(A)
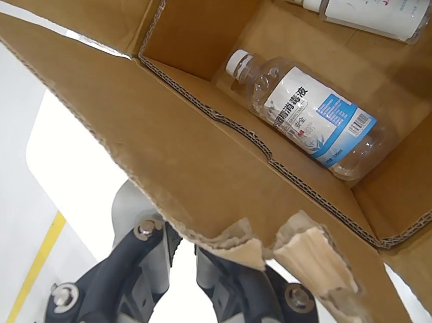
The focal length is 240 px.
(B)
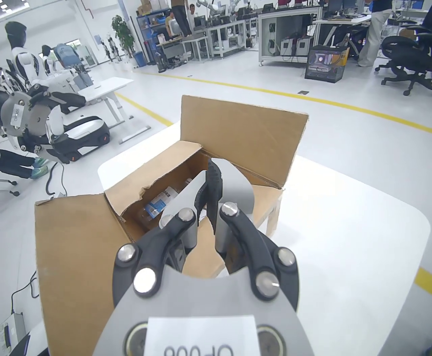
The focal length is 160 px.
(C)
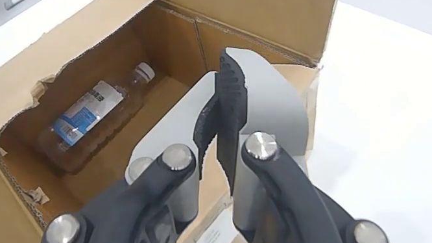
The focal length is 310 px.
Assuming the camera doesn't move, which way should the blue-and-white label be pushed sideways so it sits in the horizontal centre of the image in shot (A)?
left

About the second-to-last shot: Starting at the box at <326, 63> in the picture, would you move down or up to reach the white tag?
down

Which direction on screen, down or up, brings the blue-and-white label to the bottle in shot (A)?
up

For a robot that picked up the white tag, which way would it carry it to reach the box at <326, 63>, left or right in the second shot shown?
right

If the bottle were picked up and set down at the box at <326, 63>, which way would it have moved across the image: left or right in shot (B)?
right

